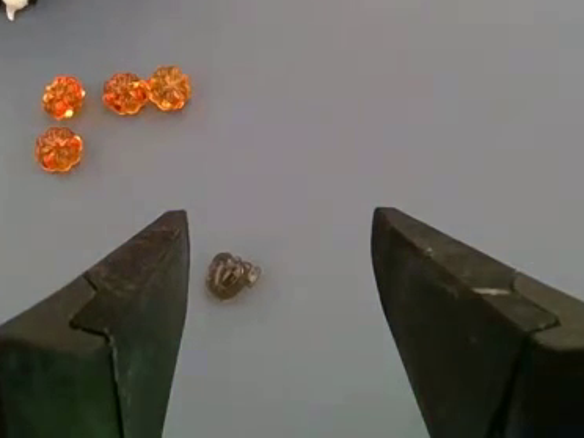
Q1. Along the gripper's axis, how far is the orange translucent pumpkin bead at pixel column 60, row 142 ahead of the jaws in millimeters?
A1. approx. 145 millimeters

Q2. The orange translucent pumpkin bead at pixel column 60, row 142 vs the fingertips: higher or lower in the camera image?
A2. higher

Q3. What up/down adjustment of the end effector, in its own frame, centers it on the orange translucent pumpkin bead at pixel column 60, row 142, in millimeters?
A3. 27 millimeters down

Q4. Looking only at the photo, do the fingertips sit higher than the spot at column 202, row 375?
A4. yes

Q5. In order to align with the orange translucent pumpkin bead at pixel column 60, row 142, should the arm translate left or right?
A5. left

